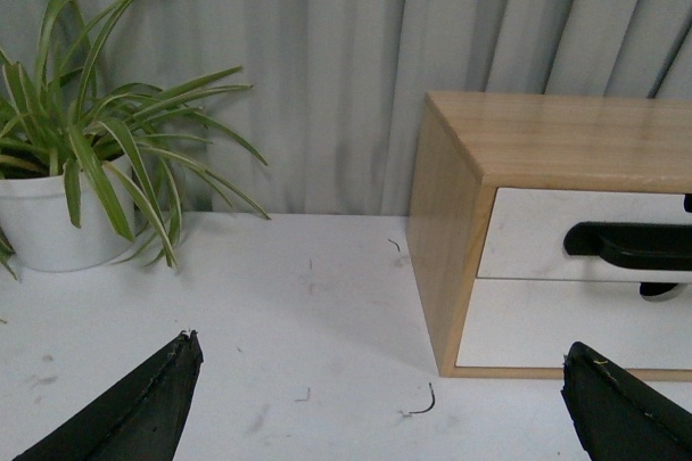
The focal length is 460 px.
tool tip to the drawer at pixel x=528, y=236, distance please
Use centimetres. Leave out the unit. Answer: 28.2
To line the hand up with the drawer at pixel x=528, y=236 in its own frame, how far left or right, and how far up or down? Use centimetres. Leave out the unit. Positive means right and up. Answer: 14.0, -9.9
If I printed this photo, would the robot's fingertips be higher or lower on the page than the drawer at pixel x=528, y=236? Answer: lower
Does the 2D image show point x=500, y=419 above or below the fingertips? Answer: below
